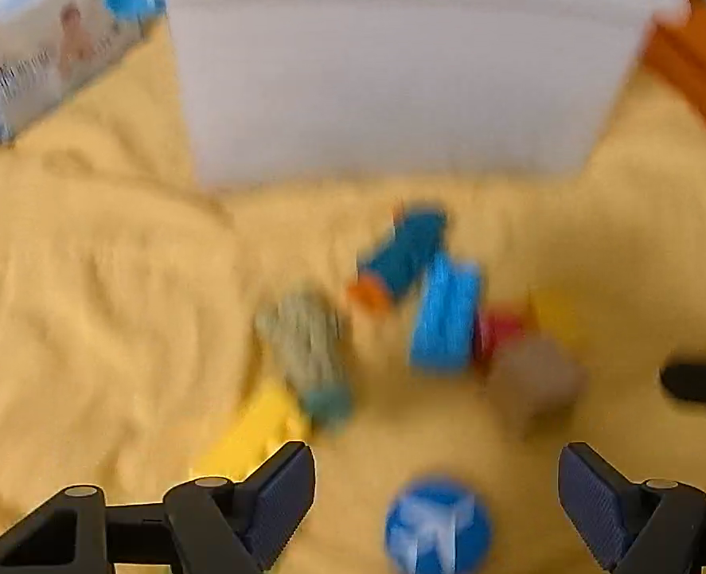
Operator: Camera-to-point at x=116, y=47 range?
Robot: 402 mm.
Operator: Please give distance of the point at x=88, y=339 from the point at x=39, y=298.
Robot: 40 mm.
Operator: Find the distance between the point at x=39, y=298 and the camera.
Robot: 260 mm.
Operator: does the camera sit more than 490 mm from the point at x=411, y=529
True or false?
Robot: False.
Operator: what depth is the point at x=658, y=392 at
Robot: 247 mm.
